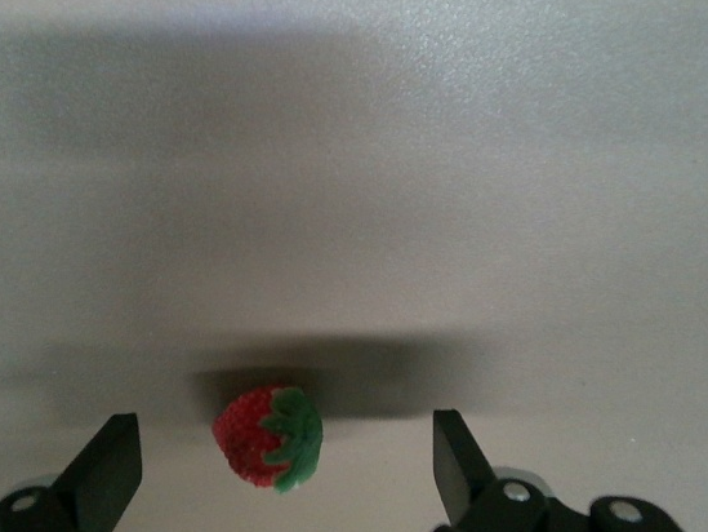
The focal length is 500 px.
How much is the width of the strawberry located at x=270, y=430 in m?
Roughly 0.029 m.
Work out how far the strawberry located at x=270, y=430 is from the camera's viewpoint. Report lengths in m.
The camera is 0.147 m from the strawberry located at x=270, y=430.
